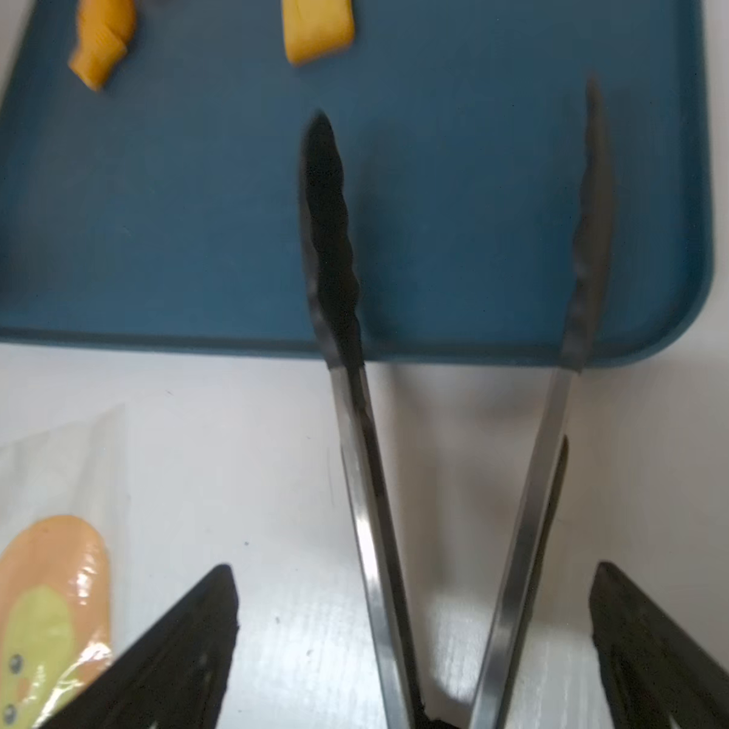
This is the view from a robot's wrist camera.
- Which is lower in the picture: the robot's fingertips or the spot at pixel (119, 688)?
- The spot at pixel (119, 688) is lower in the picture.
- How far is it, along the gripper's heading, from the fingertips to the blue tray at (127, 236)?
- 14.8cm forward.
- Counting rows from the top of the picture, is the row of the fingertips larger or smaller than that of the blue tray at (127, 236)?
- The row number is larger for the fingertips.
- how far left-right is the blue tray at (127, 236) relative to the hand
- 14.3cm left, roughly.
